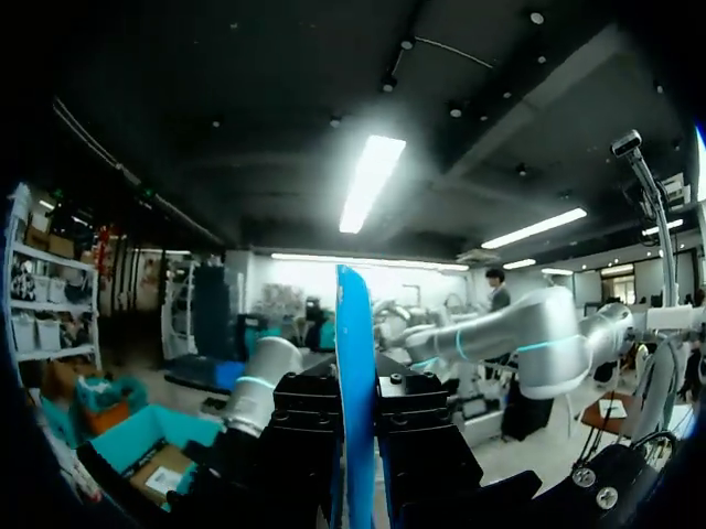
Of the spot at pixel (x=314, y=278) and the spot at pixel (x=503, y=409), the one with the larger depth is the spot at pixel (x=314, y=278).
In camera coordinates, the spot at pixel (x=393, y=274) has a depth of five hundred thirty-eight centimetres.
Relative to the camera, the spot at pixel (x=372, y=74) sits at a depth of one hundred forty-four centimetres.
